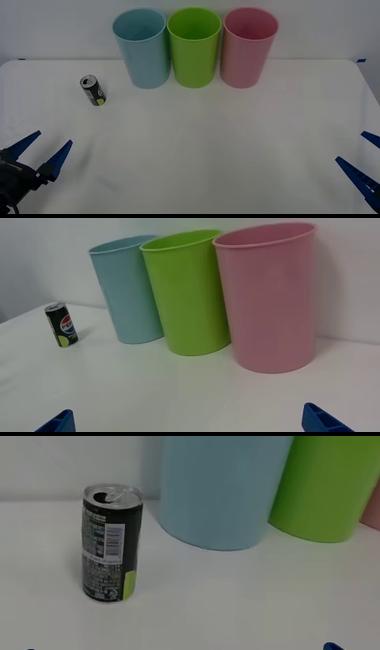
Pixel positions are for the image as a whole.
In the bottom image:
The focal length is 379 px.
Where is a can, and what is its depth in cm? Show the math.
Pixel: (112, 542)
Edge pixels: (107, 602), (114, 484)
Size in pixels = √((114 − 107)² + (602 − 484)²) = 118 px
True size ≈ 11.1 cm
Distance = focal length × true size / size in pixels = 379 × 11.1 / 118 = 35.7 cm
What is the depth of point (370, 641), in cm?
36.3
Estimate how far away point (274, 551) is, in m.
0.502
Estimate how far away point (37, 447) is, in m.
0.490
